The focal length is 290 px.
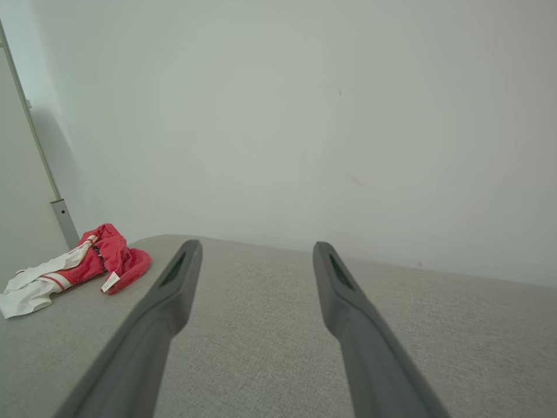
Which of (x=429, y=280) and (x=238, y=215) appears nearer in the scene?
(x=429, y=280)

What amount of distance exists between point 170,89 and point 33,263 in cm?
76.5

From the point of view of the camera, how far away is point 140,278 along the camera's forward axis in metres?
0.394

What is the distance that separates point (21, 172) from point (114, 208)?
12.03 inches

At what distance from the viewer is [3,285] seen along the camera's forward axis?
2.702ft

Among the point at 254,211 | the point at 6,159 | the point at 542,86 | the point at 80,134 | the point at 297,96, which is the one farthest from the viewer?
the point at 80,134

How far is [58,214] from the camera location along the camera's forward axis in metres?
0.952

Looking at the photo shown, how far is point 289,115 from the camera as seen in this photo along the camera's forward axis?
0.571 metres

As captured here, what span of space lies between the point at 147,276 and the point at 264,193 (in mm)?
335

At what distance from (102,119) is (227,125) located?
489 millimetres

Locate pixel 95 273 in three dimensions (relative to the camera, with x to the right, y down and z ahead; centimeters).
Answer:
(-28.0, 9.8, 41.3)

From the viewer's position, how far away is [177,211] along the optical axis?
0.834m

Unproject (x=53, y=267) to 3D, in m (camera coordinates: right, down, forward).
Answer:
(-0.336, 0.088, 0.396)

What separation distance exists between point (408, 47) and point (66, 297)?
2.062 ft

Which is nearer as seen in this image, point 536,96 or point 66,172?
point 536,96

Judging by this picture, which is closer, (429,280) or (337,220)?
(429,280)

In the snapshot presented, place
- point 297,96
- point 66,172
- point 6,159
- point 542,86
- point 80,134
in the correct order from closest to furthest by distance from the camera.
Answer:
1. point 542,86
2. point 297,96
3. point 6,159
4. point 80,134
5. point 66,172

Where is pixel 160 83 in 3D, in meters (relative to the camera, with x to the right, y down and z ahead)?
(-0.299, -0.316, 0.696)

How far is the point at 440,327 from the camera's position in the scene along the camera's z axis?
10.39 inches

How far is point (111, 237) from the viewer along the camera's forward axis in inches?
17.23

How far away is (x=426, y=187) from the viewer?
0.502 meters

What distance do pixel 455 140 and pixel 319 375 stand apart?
0.416m

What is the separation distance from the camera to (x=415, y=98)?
465 mm
